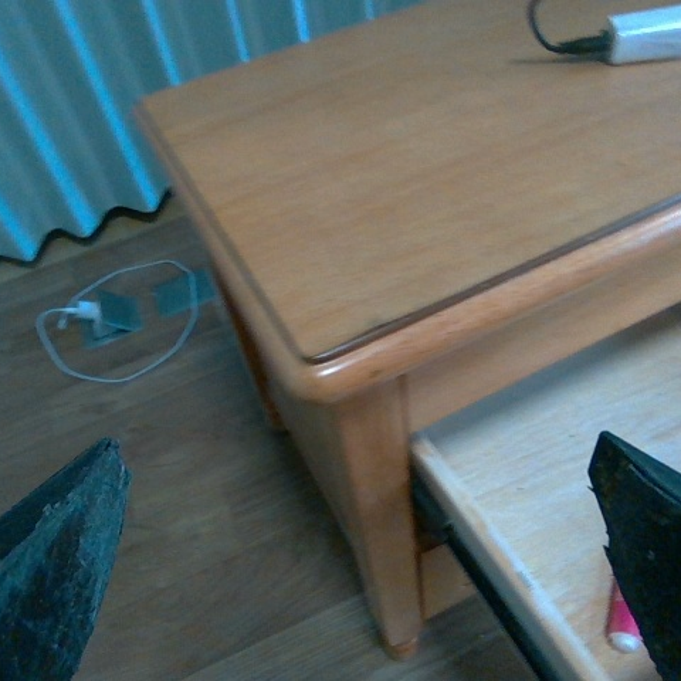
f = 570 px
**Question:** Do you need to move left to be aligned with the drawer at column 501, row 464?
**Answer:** No

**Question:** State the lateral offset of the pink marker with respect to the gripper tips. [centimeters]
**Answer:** right: 17.4

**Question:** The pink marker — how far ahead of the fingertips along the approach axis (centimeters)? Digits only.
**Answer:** 11.0

